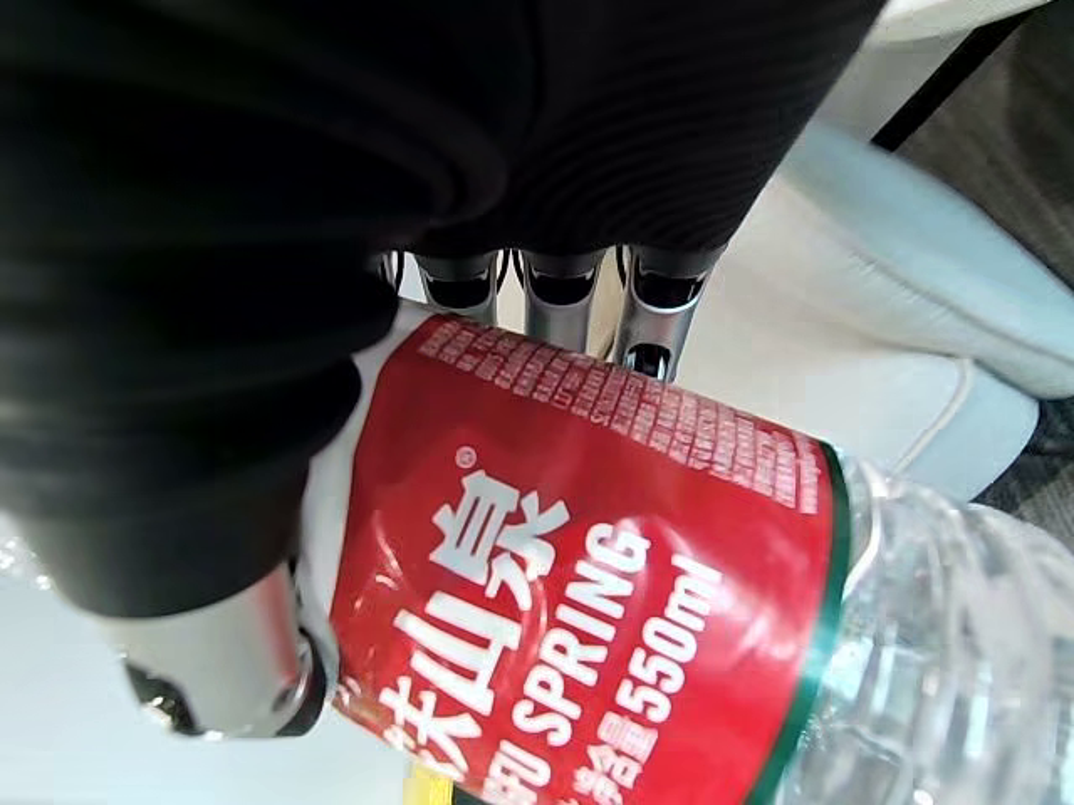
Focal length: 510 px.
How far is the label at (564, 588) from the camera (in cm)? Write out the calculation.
Physical size ≈ 7.0 cm
Endpoints: (348, 522), (823, 667)
Size in pixels = √((823 - 348)² + (667 - 522)²) = 497 px
Depth = focal length · physical size / size in pixels = 510 · 7.0 / 497 = 7.2 cm
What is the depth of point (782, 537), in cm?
7.5
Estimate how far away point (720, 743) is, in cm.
6.9
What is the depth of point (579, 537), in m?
0.073
